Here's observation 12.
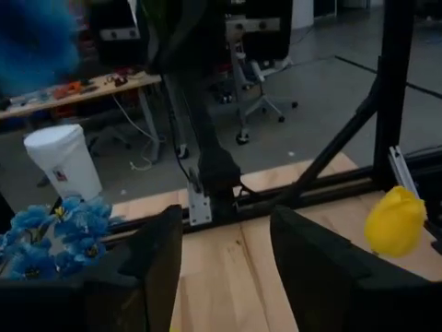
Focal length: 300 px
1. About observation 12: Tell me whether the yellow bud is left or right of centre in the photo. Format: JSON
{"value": "right"}
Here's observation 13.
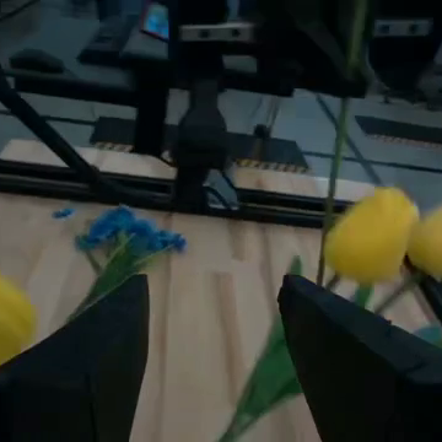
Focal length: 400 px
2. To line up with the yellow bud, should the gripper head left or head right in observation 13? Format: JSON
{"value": "right"}
